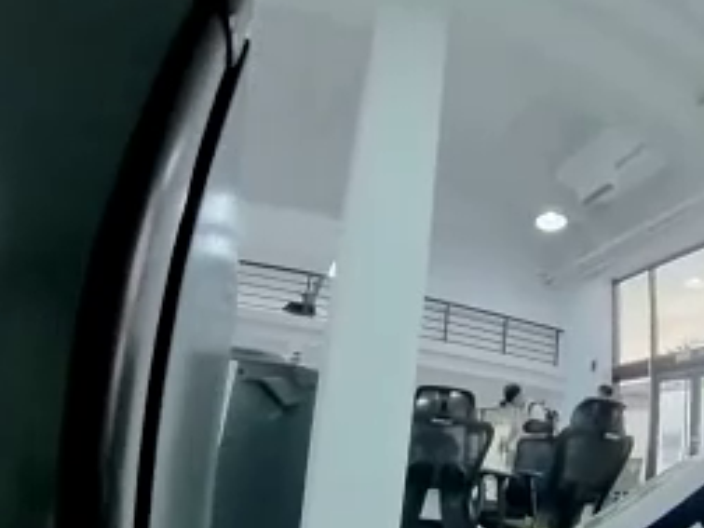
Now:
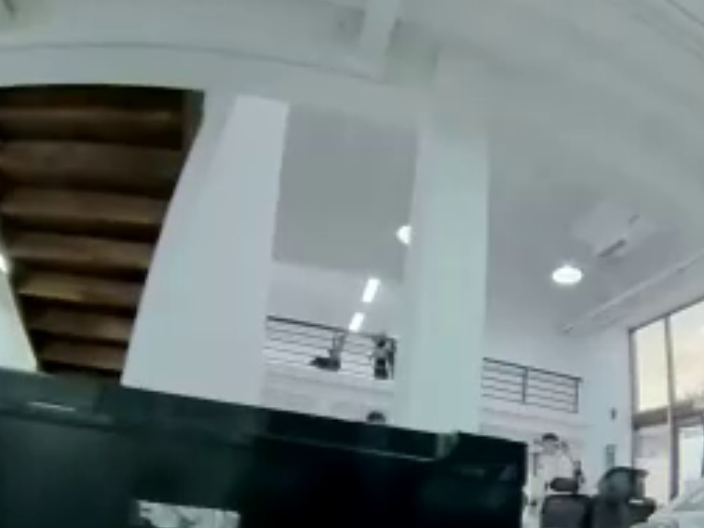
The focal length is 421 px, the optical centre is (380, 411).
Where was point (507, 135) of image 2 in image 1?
[471, 28]
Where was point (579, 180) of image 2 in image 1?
[554, 84]
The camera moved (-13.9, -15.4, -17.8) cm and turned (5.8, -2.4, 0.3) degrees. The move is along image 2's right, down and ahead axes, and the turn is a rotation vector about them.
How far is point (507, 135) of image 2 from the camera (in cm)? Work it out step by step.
In image 1: (471, 28)
Lens distortion: too large to triangulate
Depth ≈ 155.3 cm
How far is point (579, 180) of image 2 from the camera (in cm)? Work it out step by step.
In image 1: (554, 84)
Lens distortion: too large to triangulate
Depth ≈ 172.8 cm
